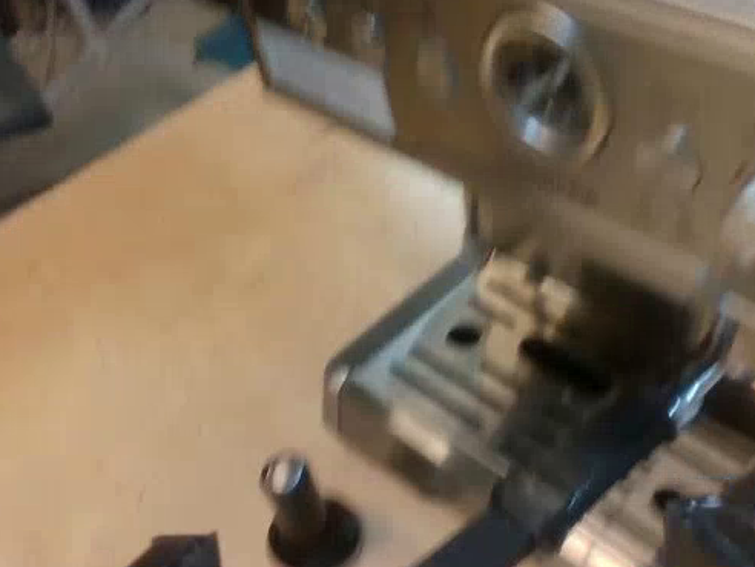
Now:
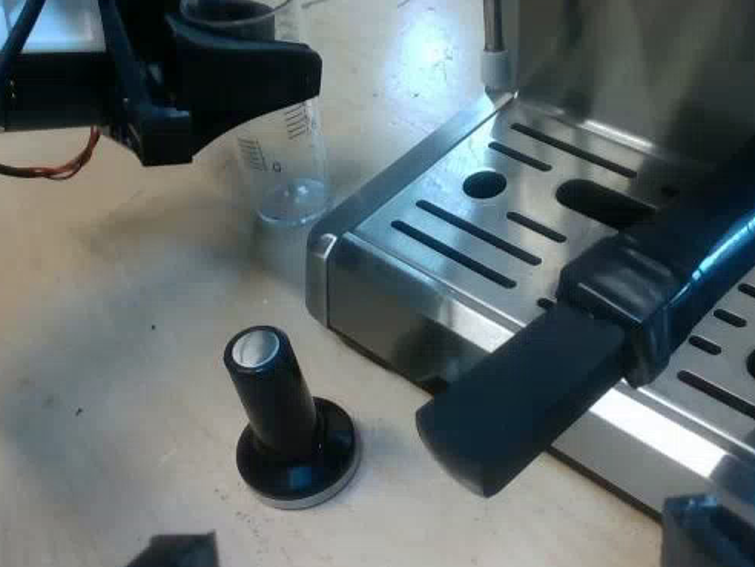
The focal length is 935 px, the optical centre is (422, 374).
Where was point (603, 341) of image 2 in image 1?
[516, 540]
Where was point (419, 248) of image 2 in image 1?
[410, 391]
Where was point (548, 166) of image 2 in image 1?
[513, 325]
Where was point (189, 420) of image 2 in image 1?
[231, 505]
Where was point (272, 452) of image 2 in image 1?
[293, 544]
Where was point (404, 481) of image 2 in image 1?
[394, 565]
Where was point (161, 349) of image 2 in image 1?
[209, 443]
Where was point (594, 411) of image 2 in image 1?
hidden
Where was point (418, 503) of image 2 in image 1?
out of view
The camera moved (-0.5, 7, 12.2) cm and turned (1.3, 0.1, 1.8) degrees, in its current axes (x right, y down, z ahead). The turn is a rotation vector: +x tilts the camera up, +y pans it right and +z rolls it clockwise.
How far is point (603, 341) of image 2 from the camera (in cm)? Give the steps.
Same point in image 1: (516, 540)
Lens distortion: small
With the camera's turn undone = (516, 540) rotated by (-1.3, -0.1, -1.8) degrees = (520, 559)
Disparity in y = 559 - 341 = 218 px
Pixels from centre = 559 - 374 = 185 px
Depth = (focal length * move down - pixels from centre * move ahead) / disparity = (935 * 7 - 185 * 12.2) / 218 = (6545 - 2257) / 218 = 4288 / 218 = 19.7 cm
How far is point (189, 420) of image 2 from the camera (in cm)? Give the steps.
Same point in image 1: (231, 505)
Lens distortion: small
With the camera's turn undone = (231, 505) rotated by (-1.3, -0.1, -1.8) degrees = (233, 533)
Disparity in y = 533 - 420 = 113 px
Pixels from centre = 533 - 374 = 159 px
Depth = (focal length * move down - pixels from centre * move ahead) / disparity = (935 * 7 - 159 * 12.2) / 113 = (6545 - 1939.8) / 113 = 4605.2 / 113 = 40.8 cm
